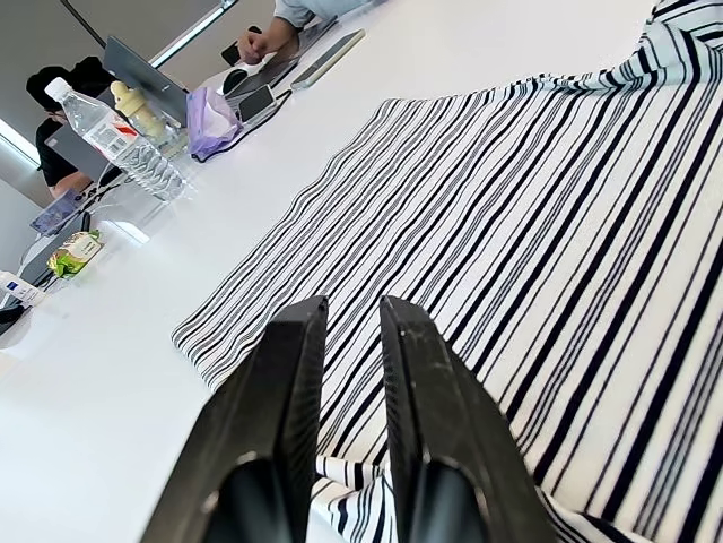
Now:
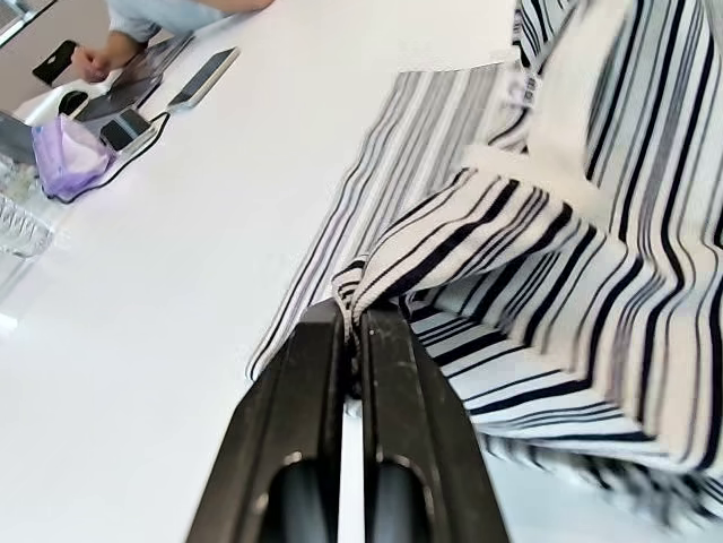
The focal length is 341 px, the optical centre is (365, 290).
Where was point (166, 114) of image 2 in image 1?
[289, 92]
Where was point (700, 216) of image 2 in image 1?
out of view
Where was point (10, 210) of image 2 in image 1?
[154, 159]
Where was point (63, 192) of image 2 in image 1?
[201, 153]
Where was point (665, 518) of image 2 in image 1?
out of view
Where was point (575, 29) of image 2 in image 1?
out of view
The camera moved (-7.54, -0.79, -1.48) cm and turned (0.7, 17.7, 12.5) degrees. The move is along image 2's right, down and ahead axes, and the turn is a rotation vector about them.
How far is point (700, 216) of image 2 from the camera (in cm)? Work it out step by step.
Same point in image 1: out of view, so can't triangulate
Depth by eye ≈ 15.3 cm
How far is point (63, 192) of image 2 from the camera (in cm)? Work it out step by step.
Same point in image 1: (201, 153)
Lens distortion: small
Corrected for the turn = (201, 153) rotated by (-0.7, -17.7, -12.5) degrees = (9, 185)
Disparity in x = 9 - 63 = -54 px
Pixels from centre = 9 - 365 = -356 px
Depth = (focal length · move right - pixels from centre · move ahead) / disparity = (341 · (-7.54) - (-356) · (-1.48)) / (-54) = (-2571.14 - 526.88) / (-54) = -3098.02 / (-54) = 57.4 cm
